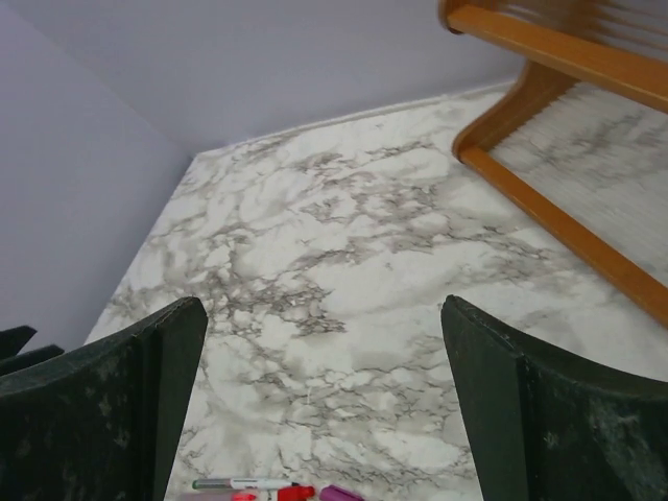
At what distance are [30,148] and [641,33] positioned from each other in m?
0.887

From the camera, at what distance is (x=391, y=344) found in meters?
0.394

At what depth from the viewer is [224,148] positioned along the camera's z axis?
83.4 centimetres

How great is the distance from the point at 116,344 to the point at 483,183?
0.407 m

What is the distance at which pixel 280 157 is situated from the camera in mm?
694

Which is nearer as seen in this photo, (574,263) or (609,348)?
(609,348)

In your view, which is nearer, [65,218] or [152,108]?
[65,218]

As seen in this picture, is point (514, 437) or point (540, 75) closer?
point (514, 437)

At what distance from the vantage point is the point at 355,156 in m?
0.580

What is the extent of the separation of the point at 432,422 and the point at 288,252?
0.294 metres

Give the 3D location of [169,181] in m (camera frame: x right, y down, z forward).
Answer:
(-0.376, -0.162, 0.914)

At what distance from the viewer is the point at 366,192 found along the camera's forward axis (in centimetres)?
52.6

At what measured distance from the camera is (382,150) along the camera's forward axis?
21.79 inches

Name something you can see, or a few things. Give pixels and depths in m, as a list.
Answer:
- pen (245, 484): 0.391 m

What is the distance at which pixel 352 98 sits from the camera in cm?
62.5

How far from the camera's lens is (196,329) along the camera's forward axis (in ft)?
0.460

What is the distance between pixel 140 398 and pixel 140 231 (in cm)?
84.8

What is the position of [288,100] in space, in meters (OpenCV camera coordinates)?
(-0.081, -0.253, 0.677)
